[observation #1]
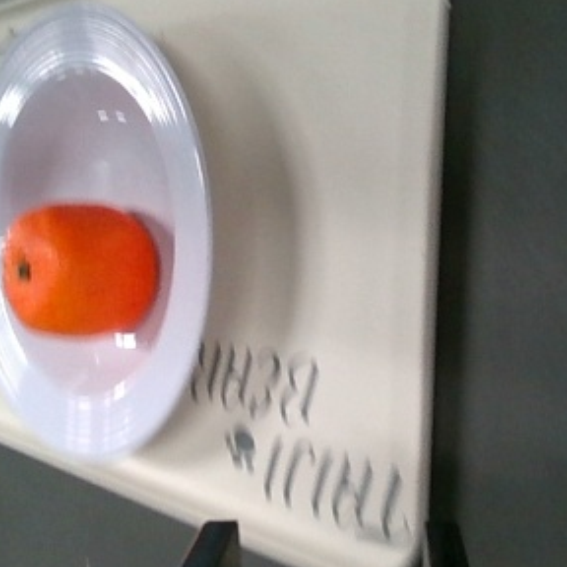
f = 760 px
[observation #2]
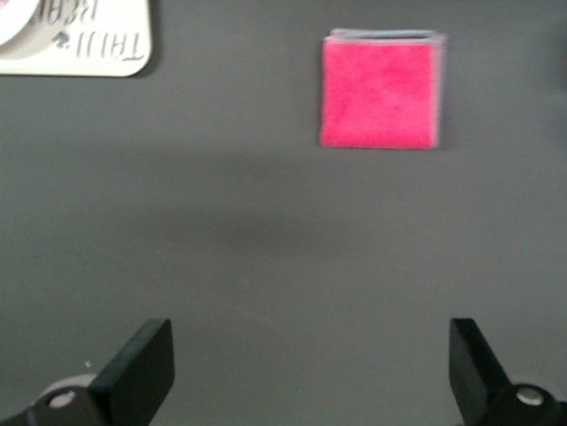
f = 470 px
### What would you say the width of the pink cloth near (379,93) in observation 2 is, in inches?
4.8

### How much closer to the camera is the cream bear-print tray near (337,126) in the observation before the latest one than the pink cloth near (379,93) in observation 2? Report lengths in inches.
7.2

